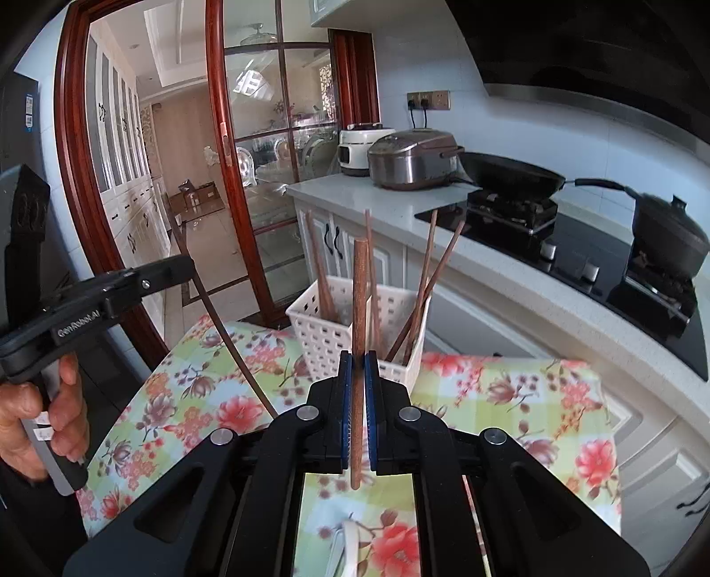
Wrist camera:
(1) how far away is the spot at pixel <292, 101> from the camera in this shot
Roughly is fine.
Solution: Estimated at 113 cm.
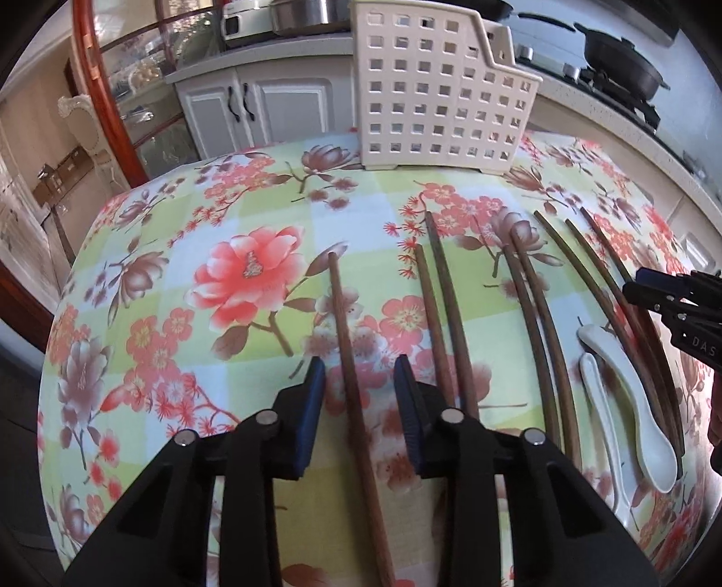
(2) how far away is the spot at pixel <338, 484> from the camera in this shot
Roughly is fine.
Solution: Estimated at 10 cm.
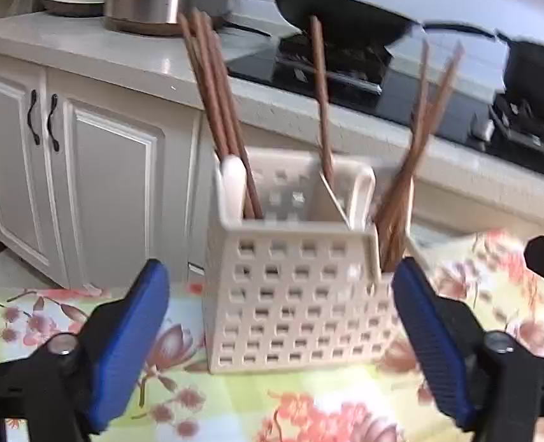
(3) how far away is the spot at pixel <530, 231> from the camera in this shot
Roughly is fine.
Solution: Estimated at 49 cm.
